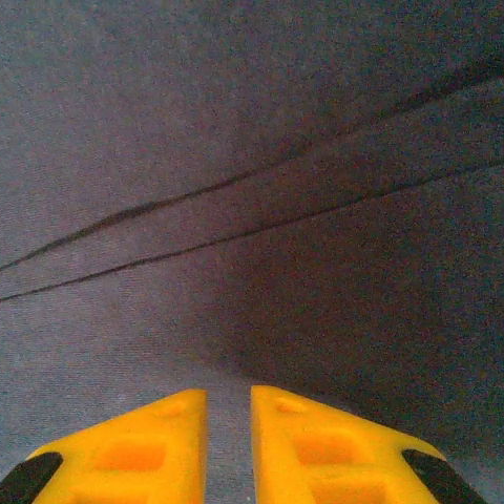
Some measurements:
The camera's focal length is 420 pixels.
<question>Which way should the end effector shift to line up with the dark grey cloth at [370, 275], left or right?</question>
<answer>right</answer>
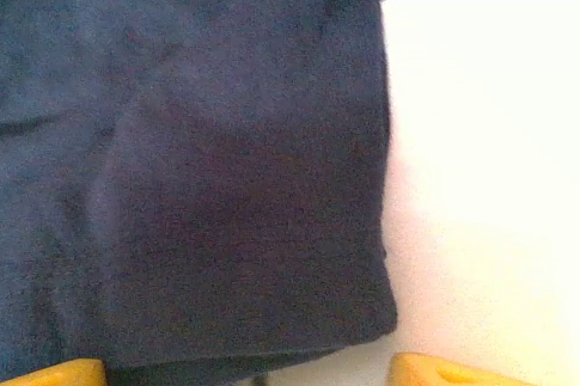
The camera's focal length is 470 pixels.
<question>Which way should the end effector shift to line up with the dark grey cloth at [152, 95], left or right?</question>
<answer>left</answer>
